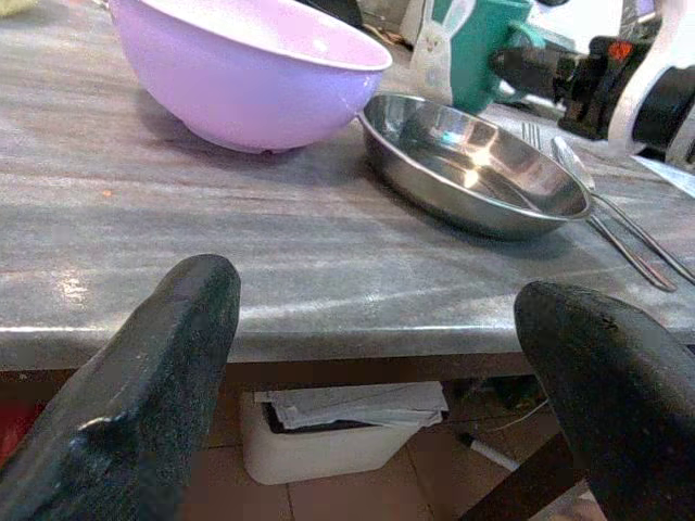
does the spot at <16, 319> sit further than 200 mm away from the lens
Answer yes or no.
no
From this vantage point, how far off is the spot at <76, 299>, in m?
0.133 m
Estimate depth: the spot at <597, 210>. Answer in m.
0.341 m
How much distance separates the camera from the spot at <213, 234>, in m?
0.173 m
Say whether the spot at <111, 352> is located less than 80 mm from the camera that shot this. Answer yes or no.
yes
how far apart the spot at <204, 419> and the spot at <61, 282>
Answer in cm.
8.9 cm
